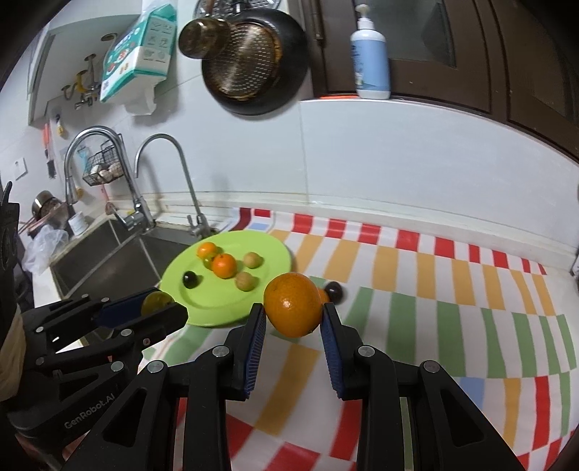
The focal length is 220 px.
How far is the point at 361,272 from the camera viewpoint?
0.33m

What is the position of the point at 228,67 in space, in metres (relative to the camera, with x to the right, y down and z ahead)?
(-0.114, -0.320, 0.285)

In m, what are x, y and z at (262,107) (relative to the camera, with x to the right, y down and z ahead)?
(-0.054, -0.255, 0.342)

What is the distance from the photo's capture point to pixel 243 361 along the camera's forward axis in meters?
0.07

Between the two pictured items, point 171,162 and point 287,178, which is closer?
point 287,178

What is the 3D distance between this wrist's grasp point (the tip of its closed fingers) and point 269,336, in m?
0.15

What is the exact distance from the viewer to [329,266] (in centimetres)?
35.3

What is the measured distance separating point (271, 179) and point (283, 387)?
386 mm

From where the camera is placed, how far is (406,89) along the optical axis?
29.4 centimetres

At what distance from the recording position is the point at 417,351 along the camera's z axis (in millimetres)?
211

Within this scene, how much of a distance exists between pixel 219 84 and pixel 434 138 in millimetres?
389

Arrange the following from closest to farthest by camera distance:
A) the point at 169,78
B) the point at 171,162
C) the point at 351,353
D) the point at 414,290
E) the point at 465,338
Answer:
the point at 351,353
the point at 465,338
the point at 414,290
the point at 169,78
the point at 171,162

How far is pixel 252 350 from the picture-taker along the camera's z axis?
8.3 cm

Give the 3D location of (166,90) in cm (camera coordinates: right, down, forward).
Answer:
(-31.9, -40.1, 38.9)

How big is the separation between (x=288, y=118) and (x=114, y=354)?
413 mm

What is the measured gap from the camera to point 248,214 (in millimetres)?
496

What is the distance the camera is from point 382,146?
0.33m

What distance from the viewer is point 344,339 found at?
86 millimetres

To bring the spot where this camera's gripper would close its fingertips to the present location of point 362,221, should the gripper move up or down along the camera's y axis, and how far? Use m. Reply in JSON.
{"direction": "up", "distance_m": 0.089}

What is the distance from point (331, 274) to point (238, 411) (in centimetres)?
23.2

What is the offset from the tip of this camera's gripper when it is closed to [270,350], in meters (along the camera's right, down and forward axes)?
(-0.027, 0.081, 0.112)

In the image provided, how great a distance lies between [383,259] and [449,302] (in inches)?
5.28

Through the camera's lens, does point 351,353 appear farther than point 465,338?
No

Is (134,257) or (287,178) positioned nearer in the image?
(287,178)

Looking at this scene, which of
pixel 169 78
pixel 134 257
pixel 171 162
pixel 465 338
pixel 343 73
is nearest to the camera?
pixel 465 338

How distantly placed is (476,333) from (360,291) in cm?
18.4

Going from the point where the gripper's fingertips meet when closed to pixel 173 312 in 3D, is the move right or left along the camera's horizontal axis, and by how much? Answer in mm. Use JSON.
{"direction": "left", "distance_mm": 80}
